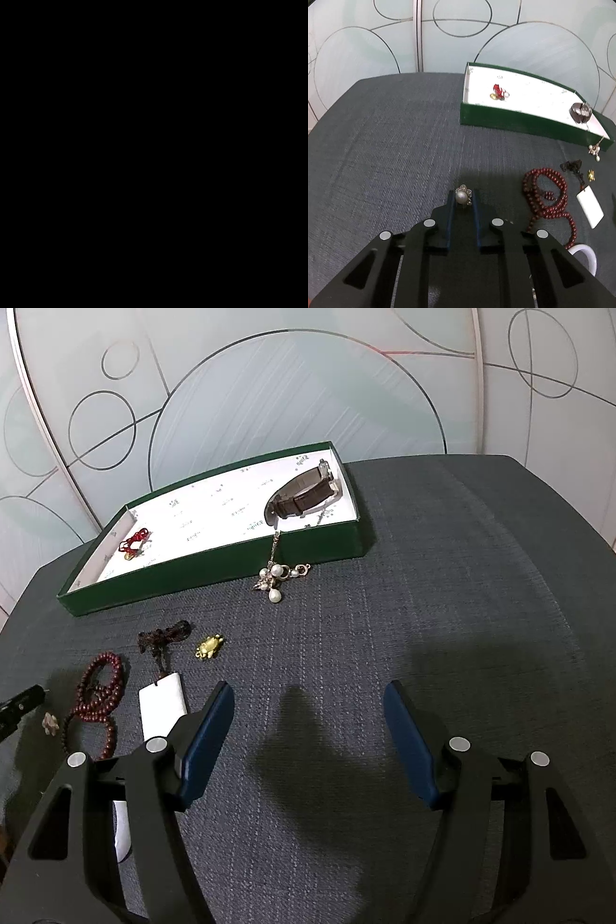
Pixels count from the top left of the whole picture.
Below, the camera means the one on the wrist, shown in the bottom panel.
Query: Depth of the brown leather-strap watch at (302, 496) minus depth of the surface at (293, 797) (cm)? Answer in JSON.
Result: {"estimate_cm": 13.8}
Query: How far back from the lens is the small gold charm at (209, 647) (cm)? Answer in JSON.
Result: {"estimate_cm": 19.1}
Query: How far away from the viewer does the surface at (190, 586) sit (cm)? Answer in JSON.
Result: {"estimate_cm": 23.9}
Query: Please report the distance between the lens and the surface at (212, 387). I need it in cm. Answer in JSON.
Result: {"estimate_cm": 30.5}
Query: I want the depth gap: how far behind the surface at (254, 730) is the surface at (288, 475) (cm)? Answer in JSON.
Result: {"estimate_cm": 20.3}
Query: Between the surface at (179, 474) and the surface at (84, 690), which is at greater depth? Answer in JSON.
Result: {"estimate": "surface at (179, 474)"}
